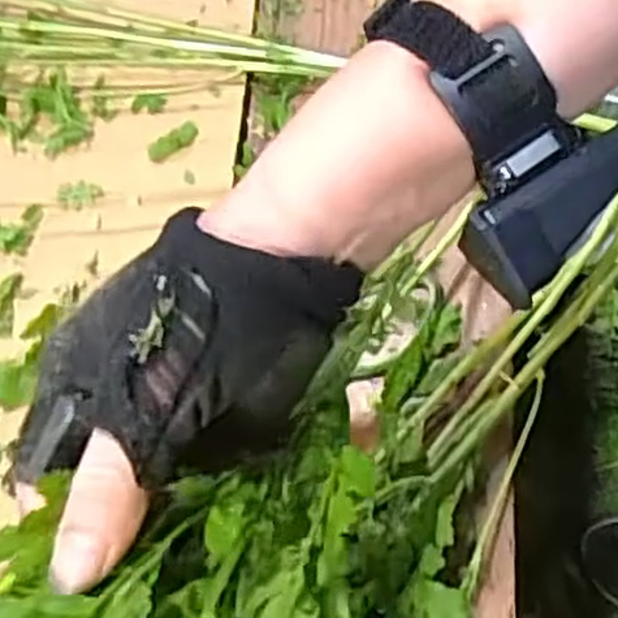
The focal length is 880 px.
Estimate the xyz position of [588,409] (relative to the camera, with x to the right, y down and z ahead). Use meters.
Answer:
(0.404, 0.144, 1.272)

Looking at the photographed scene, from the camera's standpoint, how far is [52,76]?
0.651 metres

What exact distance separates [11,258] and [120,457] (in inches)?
15.52

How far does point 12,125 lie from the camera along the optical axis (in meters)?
0.655

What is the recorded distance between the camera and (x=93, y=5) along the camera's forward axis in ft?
2.199

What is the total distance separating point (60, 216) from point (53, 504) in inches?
14.62

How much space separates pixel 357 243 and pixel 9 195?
0.402 m

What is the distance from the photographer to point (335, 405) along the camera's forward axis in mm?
364

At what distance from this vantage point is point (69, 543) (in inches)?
11.12

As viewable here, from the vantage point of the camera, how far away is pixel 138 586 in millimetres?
286

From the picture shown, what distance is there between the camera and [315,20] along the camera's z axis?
25.45 inches

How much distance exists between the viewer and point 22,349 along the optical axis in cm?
59.4

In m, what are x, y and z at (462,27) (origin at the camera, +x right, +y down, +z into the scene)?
(0.051, -0.096, 0.287)

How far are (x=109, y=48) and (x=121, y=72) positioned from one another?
19 millimetres

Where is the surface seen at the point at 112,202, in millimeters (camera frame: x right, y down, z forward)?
(-129, -75, 624)

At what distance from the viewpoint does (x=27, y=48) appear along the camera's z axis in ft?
2.148

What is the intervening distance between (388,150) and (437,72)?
0.031m

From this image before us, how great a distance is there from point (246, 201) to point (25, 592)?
124 millimetres
